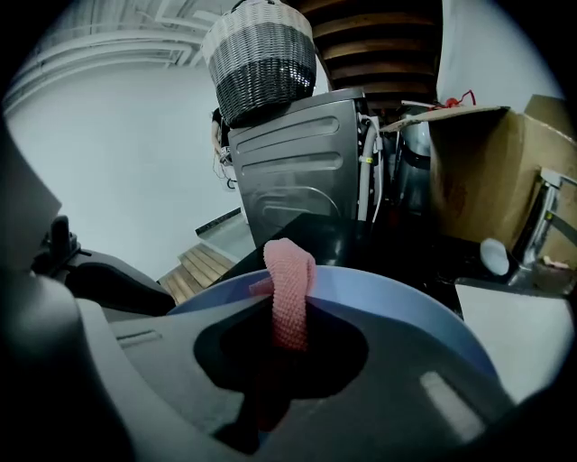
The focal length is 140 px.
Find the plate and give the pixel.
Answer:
(410, 302)

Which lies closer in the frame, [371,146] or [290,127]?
[371,146]

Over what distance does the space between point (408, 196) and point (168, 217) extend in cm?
238.3

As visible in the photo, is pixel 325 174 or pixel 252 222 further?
pixel 252 222

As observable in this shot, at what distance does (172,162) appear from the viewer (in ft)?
3.925

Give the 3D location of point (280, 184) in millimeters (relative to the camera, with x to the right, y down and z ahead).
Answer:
(-19, -159, 471)

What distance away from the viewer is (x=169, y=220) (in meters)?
1.304

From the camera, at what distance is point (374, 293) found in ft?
0.317

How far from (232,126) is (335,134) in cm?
37.8

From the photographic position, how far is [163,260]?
4.258 ft

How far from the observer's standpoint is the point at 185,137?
48.01 inches

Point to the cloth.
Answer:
(289, 292)

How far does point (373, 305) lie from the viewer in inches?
3.98

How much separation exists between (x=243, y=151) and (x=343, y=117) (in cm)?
38.3

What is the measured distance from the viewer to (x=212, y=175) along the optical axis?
1.643 metres

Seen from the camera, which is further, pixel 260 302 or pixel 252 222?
pixel 252 222

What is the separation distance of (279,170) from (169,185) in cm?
153.9

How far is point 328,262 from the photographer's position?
17.6 centimetres

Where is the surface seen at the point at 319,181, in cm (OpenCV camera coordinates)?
(9.9, -14.2, 39.0)
